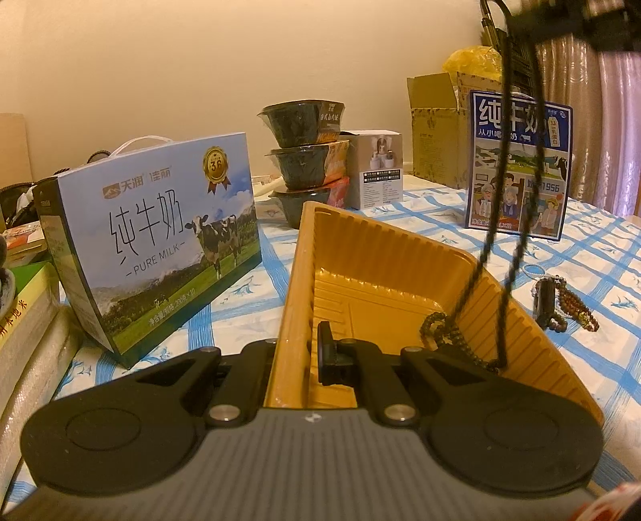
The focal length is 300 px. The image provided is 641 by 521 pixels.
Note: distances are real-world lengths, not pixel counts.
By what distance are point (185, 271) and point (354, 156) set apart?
482mm

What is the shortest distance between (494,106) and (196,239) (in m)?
0.562

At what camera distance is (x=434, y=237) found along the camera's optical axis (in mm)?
519

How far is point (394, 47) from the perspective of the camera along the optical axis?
114.2 cm

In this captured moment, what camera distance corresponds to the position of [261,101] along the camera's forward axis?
1.078m

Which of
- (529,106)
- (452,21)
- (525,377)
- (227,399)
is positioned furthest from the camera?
(452,21)

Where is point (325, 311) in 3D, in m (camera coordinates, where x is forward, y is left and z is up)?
(0.253, -0.012, -0.050)

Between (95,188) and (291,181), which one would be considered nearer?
(95,188)

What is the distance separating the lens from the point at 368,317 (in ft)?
0.870

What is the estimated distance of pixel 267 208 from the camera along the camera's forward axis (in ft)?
2.407

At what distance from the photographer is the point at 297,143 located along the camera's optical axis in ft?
1.828

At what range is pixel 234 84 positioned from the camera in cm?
101.8

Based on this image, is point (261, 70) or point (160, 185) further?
point (261, 70)

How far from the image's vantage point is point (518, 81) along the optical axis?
1.301 metres

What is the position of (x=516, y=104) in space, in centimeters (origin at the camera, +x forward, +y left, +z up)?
(41.9, -39.2, 28.5)

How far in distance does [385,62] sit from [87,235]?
140.2 centimetres

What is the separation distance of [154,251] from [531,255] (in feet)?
1.843

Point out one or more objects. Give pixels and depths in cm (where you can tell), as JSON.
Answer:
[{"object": "small white box", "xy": [381, 168], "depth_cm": 68.7}, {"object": "dark fob", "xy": [545, 302], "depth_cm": 27.1}, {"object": "tray floor", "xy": [380, 314], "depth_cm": 27.6}, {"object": "yellow plastic tray", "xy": [384, 256], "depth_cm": 32.5}, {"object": "dark blue milk box", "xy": [519, 168], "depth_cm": 46.7}, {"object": "long dark bead necklace", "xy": [494, 209]}]
